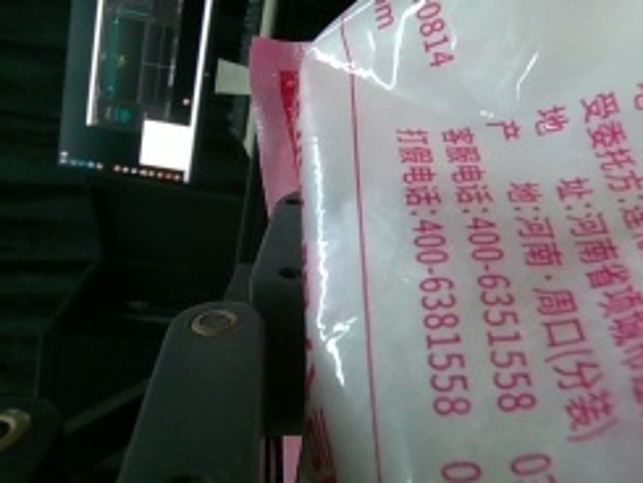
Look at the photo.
[INFO] pixel [234, 174] camera range (metres): 2.03
[INFO] measured distance pixel [192, 116] to pixel [101, 61] (metres): 0.34
[INFO] pixel [74, 82] depth value (metres): 1.92
[INFO] pixel [195, 232] z-depth (metres): 2.13
[INFO] pixel [192, 116] depth (from camera) (metres): 1.97
[INFO] pixel [106, 45] z distance from camera (metres): 1.91
